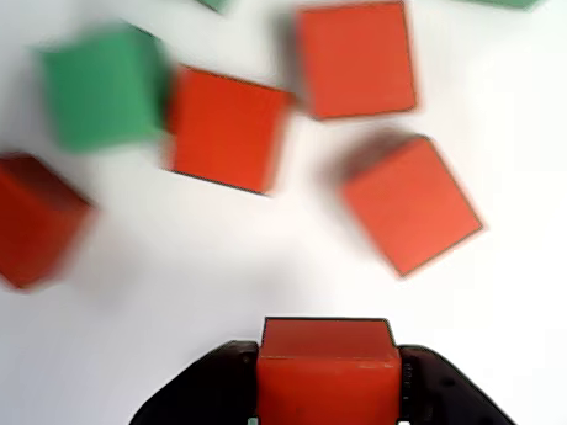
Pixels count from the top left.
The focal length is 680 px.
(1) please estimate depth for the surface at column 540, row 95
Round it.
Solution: approx. 0.15 m
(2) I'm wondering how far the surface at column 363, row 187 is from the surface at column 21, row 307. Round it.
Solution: approx. 0.10 m
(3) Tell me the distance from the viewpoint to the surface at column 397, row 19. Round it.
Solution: approx. 0.13 m
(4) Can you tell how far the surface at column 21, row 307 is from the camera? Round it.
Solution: approx. 0.17 m
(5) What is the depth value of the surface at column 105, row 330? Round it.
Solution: approx. 0.16 m
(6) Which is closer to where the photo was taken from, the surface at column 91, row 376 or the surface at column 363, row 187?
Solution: the surface at column 363, row 187
